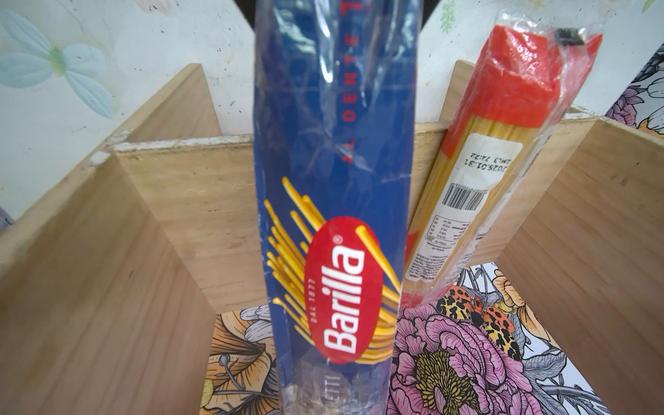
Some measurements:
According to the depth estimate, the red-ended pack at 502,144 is 6.0 in from the camera.
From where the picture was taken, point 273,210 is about 3.1 in away.
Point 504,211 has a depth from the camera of 10.3 in.
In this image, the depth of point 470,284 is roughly 20.5 in.
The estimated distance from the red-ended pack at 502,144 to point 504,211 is 5.6 in.
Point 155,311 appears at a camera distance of 6.3 in.
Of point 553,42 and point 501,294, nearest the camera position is point 553,42.
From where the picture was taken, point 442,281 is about 10.3 in away.
